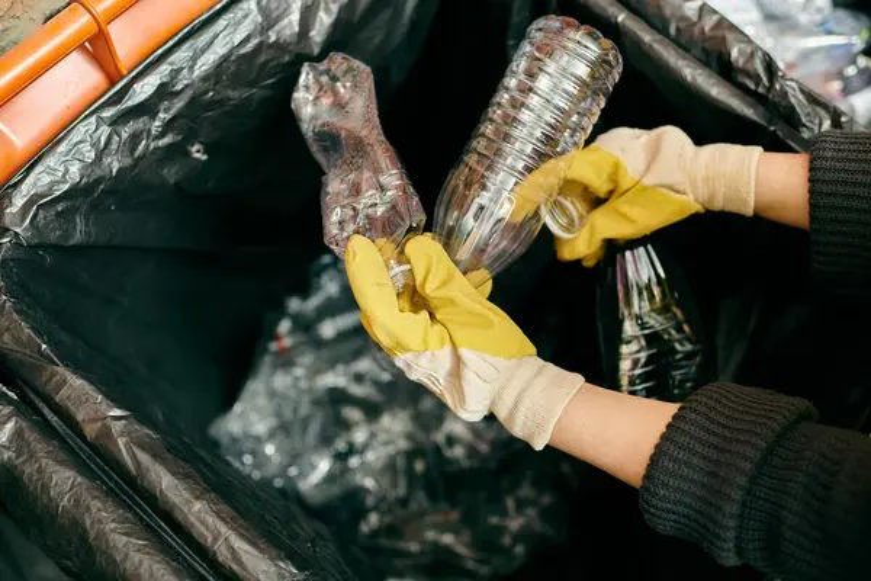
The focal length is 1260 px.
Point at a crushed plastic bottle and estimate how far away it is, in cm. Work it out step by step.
Pixel: (356, 160)
Endpoints: (324, 61), (399, 288)
Apparent size = sqrt((399 - 324)^2 + (288 - 61)^2) = 239 px
Physical size: about 19.3 cm
Distance from the camera = focal length * physical size / apparent size = 1260 * 19.3 / 239 = 101.7 cm
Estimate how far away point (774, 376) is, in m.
1.06
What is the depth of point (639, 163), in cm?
100.5
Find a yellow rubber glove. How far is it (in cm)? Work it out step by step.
Pixel: (646, 185)
Endpoints: (524, 196), (757, 164)
Apparent size = sqrt((757 - 524)^2 + (196 - 164)^2) = 235 px
Physical size: about 18.7 cm
Distance from the camera = focal length * physical size / apparent size = 1260 * 18.7 / 235 = 100.3 cm
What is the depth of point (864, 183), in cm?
91.2
